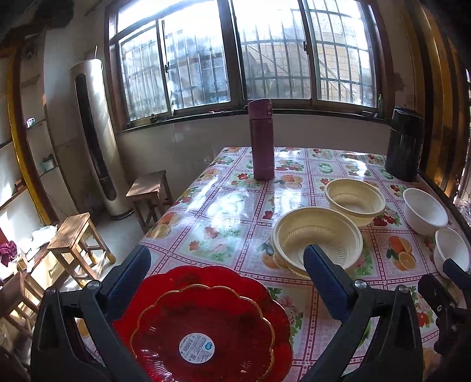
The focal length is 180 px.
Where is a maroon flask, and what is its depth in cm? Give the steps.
Position in the image: (261, 140)
Opposite edges: (250, 141), (274, 139)
Apparent size = √((274 - 250)² + (141 - 139)²) = 24 px
Actual size ≈ 6.2 cm
Depth = focal length × actual size / apparent size = 180 × 6.2 / 24 = 46.5 cm
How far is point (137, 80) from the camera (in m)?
1.497
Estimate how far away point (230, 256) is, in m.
0.282
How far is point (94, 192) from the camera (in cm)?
166.3
